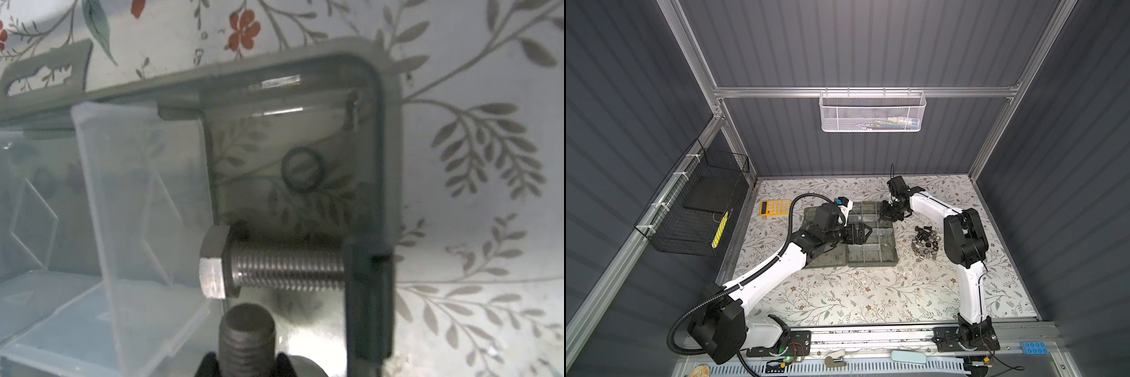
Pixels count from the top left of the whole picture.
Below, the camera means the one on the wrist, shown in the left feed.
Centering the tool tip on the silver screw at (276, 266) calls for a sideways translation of 1cm right.
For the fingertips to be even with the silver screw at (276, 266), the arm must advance 2cm.
